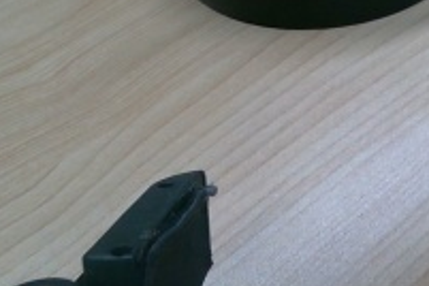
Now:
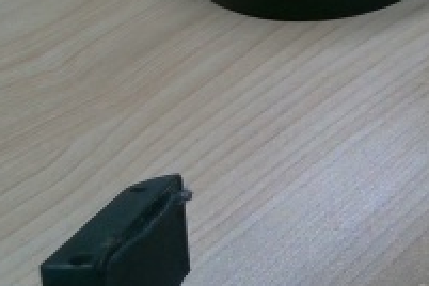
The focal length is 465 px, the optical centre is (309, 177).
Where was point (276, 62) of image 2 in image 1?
[276, 75]
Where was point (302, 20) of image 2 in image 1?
[304, 28]
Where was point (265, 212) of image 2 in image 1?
[261, 240]
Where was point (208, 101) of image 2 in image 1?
[203, 116]
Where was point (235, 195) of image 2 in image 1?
[230, 221]
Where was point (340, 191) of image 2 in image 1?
[342, 217]
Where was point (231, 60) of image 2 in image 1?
[229, 72]
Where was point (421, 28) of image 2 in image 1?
out of view
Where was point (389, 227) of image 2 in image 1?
[395, 259]
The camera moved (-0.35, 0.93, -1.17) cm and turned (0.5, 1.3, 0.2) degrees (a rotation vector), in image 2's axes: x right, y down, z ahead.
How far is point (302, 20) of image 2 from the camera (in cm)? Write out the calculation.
Match in image 1: (304, 28)
Lens distortion: small
Corrected for the turn = (304, 28) rotated by (-0.5, -1.3, -0.2) degrees = (293, 32)
Parallax in y = 32 − 20 = 12 px
Pixels from centre = 32 − 177 = -145 px
Depth = (focal length × move down − pixels from centre × move ahead) / parallax = (465 × 0.93 − (-145) × (-1.17)) / 12 = (432.45 − 169.65) / 12 = 262.8 / 12 = 21.9 cm
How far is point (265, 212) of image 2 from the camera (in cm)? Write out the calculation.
Match in image 1: (261, 240)
Lens distortion: small
Corrected for the turn = (261, 240) rotated by (-0.5, -1.3, -0.2) degrees = (250, 244)
Parallax in y = 244 − 212 = 32 px
Pixels from centre = 244 − 177 = 67 px
Depth = (focal length × move down − pixels from centre × move ahead) / parallax = (465 × 0.93 − 67 × (-1.17)) / 32 = (432.45 − (-78.39)) / 32 = 510.84 / 32 = 16.0 cm
